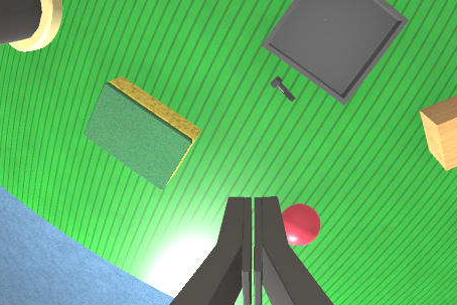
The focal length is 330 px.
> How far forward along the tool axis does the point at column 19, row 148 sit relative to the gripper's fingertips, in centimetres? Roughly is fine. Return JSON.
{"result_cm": 22}
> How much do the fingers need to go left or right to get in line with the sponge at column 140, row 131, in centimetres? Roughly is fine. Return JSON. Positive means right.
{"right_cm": -10}
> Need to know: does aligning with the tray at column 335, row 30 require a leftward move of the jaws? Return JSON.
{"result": false}
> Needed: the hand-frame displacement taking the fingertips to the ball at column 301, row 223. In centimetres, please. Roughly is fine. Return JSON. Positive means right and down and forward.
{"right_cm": 4, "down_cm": 12, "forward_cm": 14}
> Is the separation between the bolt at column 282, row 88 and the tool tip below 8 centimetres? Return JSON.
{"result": false}
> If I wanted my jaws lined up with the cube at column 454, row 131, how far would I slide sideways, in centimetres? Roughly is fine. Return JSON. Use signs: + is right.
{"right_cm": 17}
